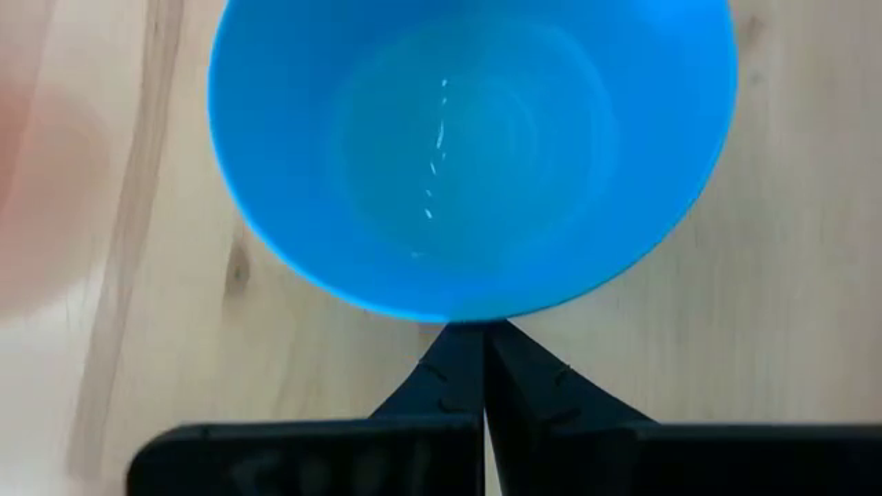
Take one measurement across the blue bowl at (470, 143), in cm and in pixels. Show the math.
Physical size ≈ 11.0 cm
Edge pixels: (219, 161), (715, 161)
Size in the image = 715 − 219 = 496 px
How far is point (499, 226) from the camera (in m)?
0.138
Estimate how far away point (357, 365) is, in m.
0.136
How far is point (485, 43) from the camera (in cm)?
14.4
